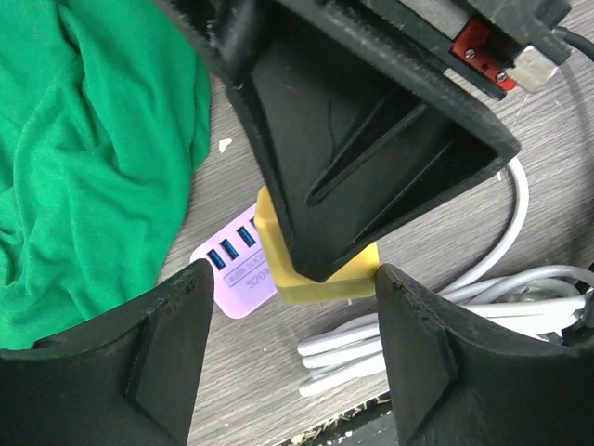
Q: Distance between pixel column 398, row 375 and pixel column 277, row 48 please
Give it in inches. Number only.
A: 3.7
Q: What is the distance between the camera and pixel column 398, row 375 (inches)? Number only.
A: 4.5
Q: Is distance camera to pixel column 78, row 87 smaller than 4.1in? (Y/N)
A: N
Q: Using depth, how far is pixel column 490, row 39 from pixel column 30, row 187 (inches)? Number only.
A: 10.1
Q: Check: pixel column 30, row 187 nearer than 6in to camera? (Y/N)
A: N
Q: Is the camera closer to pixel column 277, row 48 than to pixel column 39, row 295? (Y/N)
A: Y
